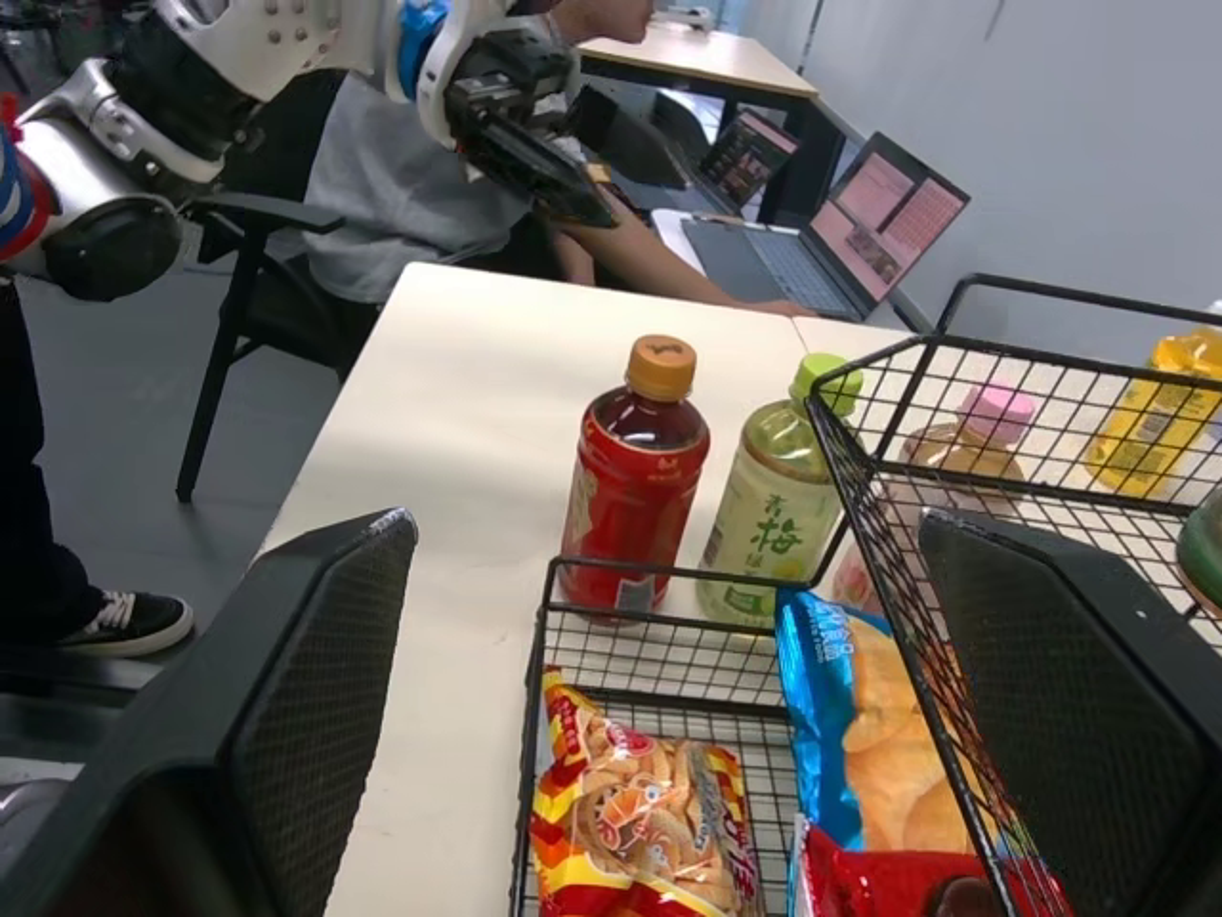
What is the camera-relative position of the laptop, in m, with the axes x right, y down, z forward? 0.421, -0.389, 1.147
